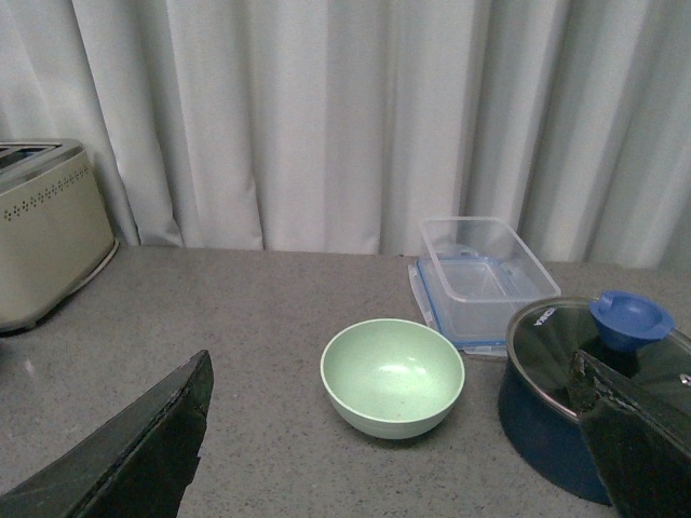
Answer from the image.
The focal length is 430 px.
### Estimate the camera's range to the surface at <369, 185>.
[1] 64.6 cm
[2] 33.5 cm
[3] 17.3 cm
1

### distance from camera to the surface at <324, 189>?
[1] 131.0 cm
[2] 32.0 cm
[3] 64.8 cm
3

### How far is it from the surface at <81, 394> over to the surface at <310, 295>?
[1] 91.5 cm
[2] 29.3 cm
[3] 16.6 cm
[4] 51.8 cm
2

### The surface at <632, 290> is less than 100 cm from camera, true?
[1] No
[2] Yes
2

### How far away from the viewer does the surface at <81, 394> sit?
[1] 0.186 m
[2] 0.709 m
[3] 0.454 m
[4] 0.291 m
3

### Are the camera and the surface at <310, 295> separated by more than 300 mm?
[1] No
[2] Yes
2

